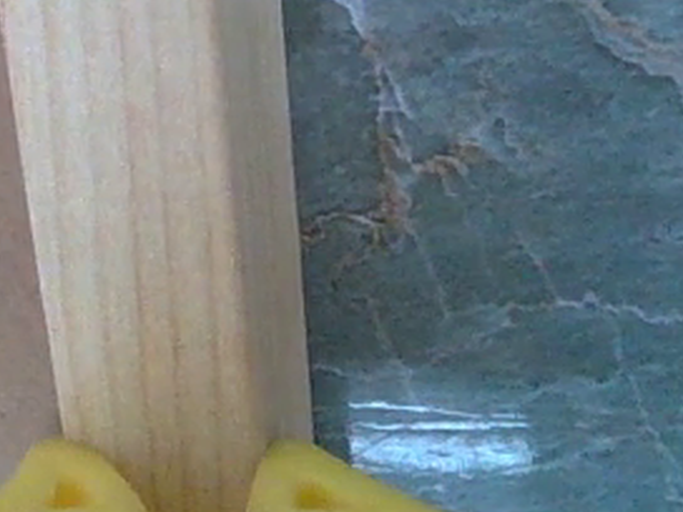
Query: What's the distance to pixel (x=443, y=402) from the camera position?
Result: Maybe 0.112 metres.
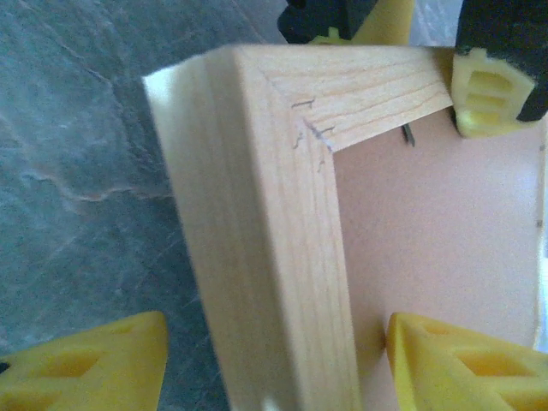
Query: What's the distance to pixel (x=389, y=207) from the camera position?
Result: Maybe 0.096 metres.
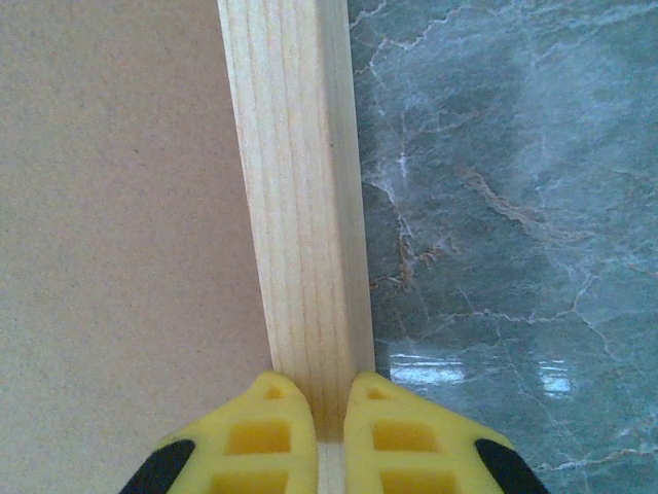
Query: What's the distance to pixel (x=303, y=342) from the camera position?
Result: Maybe 0.089 metres.
